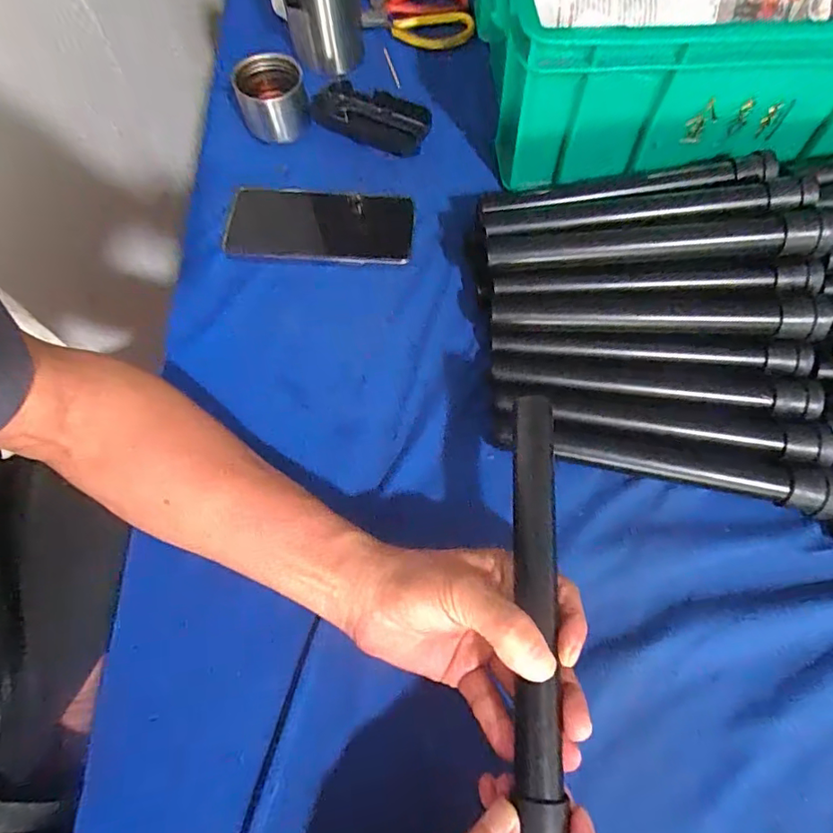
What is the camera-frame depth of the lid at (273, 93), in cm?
50.4
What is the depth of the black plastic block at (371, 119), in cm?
52.3
